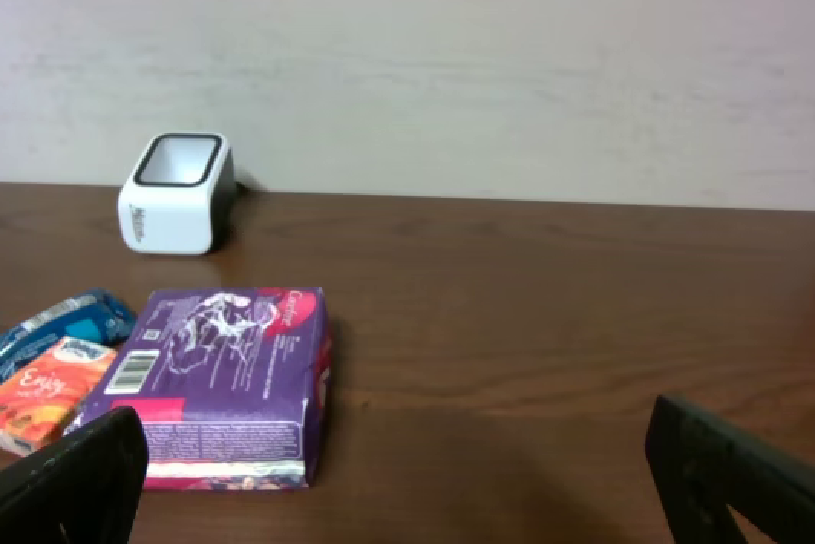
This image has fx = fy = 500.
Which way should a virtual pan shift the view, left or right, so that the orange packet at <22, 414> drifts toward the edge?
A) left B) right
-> B) right
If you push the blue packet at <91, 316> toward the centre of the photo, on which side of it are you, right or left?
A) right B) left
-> B) left
